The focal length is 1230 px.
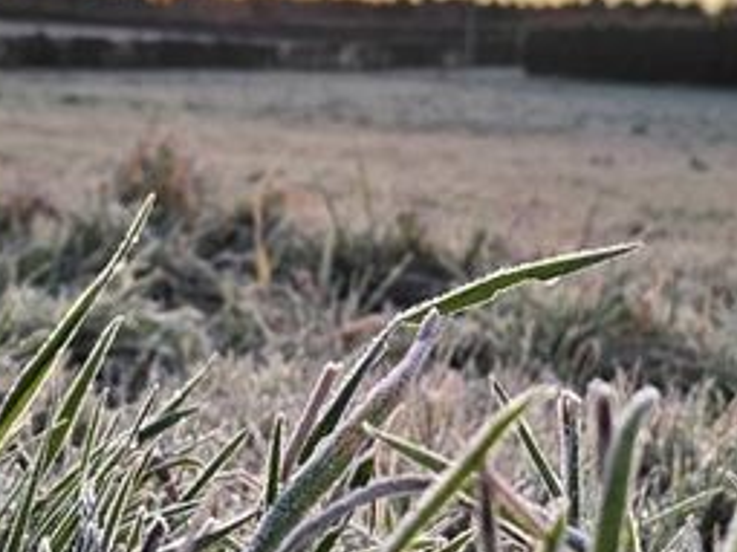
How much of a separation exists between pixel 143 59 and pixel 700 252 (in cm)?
3468

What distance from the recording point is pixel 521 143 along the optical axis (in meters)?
13.9

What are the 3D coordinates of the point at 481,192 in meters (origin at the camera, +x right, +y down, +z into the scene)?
(0.60, -0.45, 6.51)

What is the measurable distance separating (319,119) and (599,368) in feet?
52.0

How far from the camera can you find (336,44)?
42435 millimetres

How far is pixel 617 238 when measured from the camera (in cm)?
477

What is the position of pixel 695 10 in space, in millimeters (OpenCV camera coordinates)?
(12197, -9953, 45053)

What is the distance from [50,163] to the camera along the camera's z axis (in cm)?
593

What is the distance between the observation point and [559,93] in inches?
1238

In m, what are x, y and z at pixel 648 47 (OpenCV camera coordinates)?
(8.93, -7.29, 38.53)

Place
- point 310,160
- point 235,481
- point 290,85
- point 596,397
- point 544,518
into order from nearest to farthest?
1. point 596,397
2. point 544,518
3. point 235,481
4. point 310,160
5. point 290,85

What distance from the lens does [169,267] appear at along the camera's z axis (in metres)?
3.50

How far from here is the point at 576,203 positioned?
6207 millimetres

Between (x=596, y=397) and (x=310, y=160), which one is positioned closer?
(x=596, y=397)

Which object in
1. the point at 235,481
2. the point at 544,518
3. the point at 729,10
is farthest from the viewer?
the point at 729,10

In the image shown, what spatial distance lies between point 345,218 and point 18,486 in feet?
9.82

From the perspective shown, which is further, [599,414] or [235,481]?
[235,481]

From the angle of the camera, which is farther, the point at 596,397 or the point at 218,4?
the point at 218,4

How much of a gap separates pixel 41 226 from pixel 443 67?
39.5 meters

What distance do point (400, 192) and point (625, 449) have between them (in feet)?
18.0

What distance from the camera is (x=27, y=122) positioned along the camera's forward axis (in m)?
11.1

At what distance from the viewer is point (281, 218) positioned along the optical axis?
398 centimetres

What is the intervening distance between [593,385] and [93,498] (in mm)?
495
